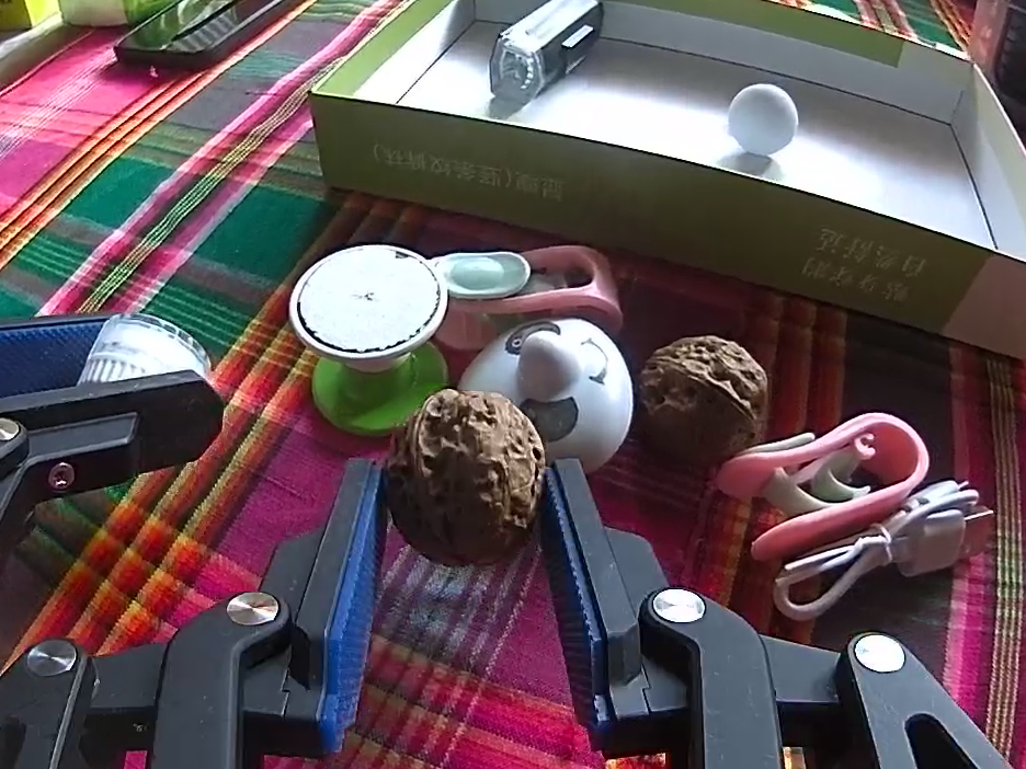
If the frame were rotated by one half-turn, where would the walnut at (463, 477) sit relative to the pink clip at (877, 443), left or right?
Right.
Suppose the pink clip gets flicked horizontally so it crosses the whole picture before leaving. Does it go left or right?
Left.
